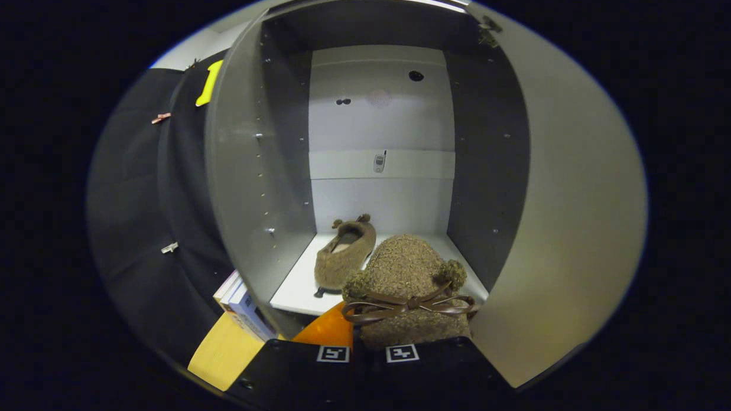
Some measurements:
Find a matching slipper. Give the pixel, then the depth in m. (345,255), 0.277 m
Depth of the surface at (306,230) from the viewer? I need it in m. About 0.423 m.
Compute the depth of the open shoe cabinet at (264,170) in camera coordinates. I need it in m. About 0.261 m.
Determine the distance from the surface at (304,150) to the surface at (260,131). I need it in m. About 0.166 m.
